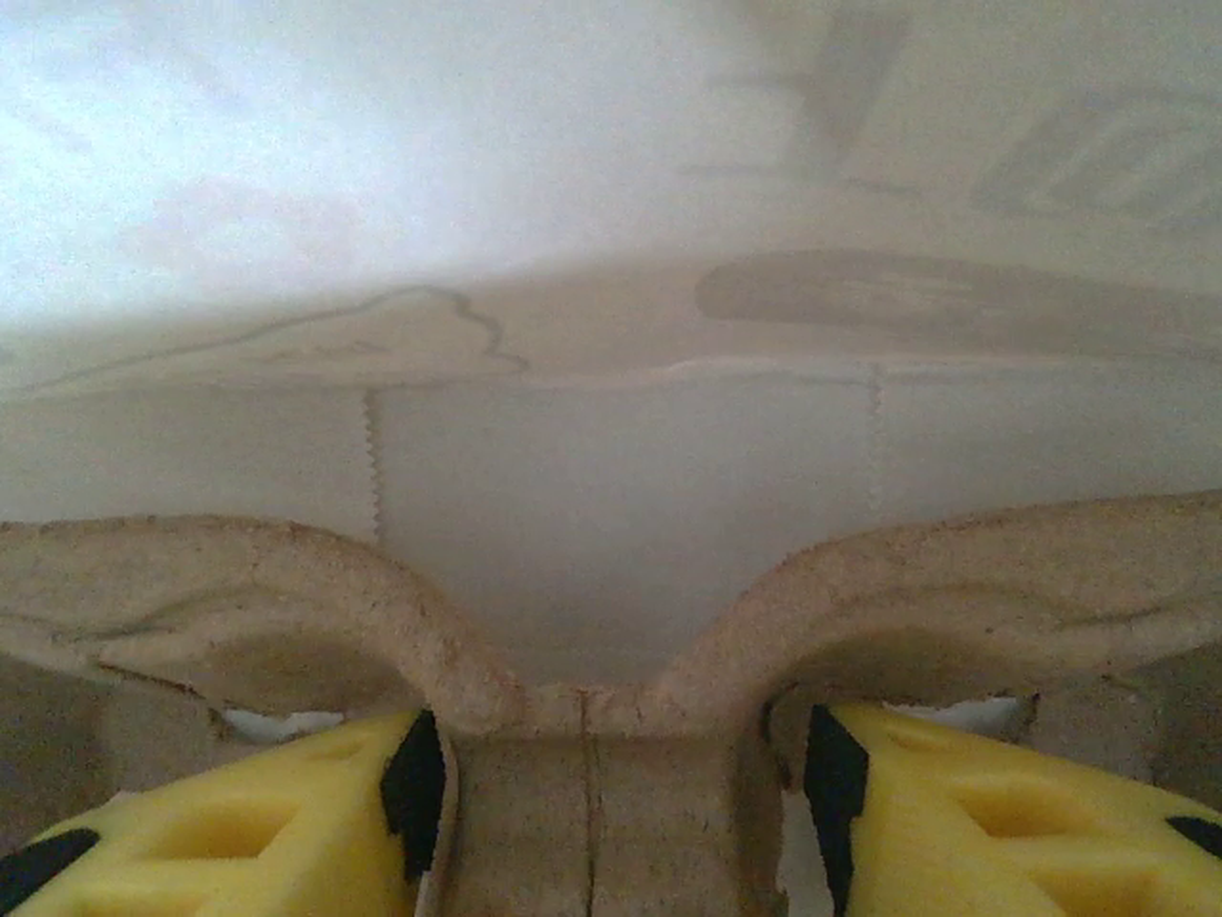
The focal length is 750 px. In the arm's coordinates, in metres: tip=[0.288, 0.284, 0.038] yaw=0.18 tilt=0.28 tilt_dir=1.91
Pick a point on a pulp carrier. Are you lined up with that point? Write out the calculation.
Pulp carrier: at (249, 593)
Going straight down, the gripper lands at: (626, 742)
Offset right in the image ≈ -0.044 m
Offset up in the image ≈ 0.021 m
Image right, in the arm's axes = (cos(yaw), sin(yaw)) = (cos(0.18), sin(0.18)) = (0.984, 0.179)
Image up, in the arm's axes = (-sin(yaw), cos(yaw)) = (-0.179, 0.984)
Move = offset right × image right + offset up × image up = -0.044 × (0.984, 0.179) + 0.021 × (-0.179, 0.984) = (-0.047, 0.013) m
Target = tip + move = (0.288, 0.284) + (-0.047, 0.013) = (0.241, 0.297) m
Distance to move = √((-0.047)² + 0.013²) = 0.049 m
Lined up (within 0.02 m)? 0.049 ≥ 0.02, so no
